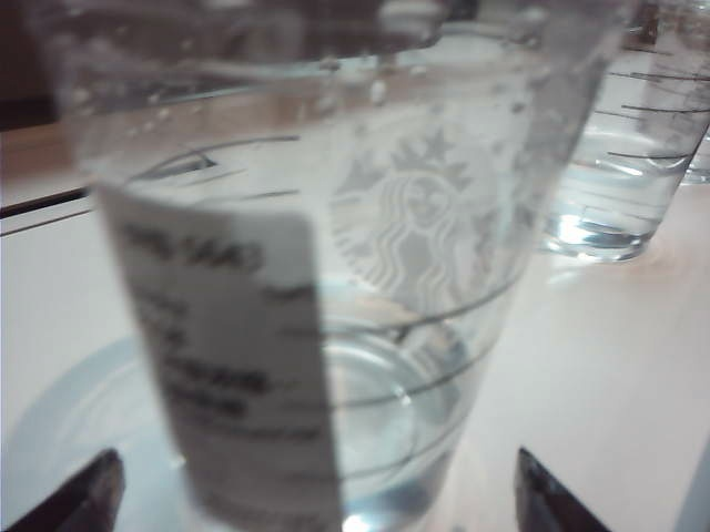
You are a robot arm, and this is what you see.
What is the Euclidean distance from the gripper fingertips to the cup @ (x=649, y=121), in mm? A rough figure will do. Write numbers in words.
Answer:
two hundred eight millimetres
